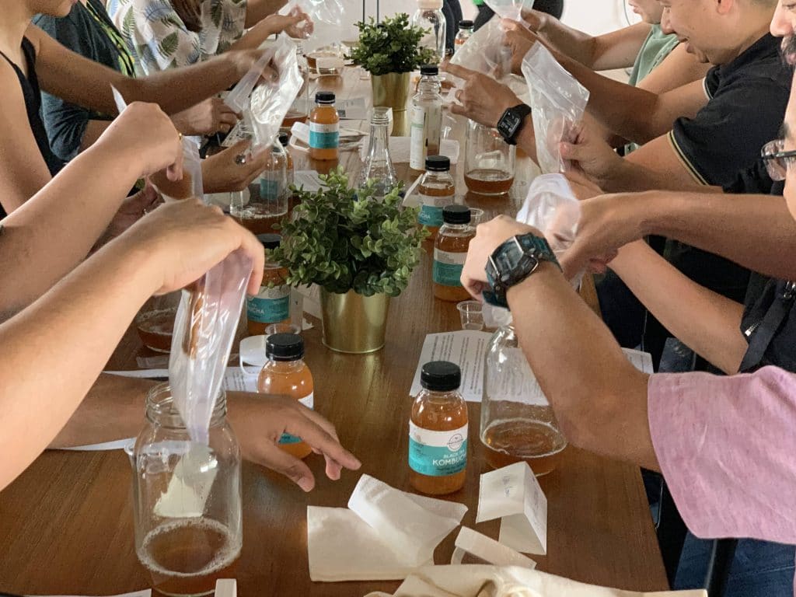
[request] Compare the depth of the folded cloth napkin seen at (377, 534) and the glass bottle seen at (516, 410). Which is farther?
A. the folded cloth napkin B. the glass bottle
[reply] B
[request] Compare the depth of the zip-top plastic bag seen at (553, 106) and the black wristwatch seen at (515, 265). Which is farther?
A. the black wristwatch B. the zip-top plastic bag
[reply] B
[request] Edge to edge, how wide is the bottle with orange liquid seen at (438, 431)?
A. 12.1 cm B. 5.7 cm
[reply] B
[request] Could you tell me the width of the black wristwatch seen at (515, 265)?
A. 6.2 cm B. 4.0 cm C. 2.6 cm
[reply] B
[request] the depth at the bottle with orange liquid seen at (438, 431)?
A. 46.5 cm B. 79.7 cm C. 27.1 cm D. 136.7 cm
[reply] D
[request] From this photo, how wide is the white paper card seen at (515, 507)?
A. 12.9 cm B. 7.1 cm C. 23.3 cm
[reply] B
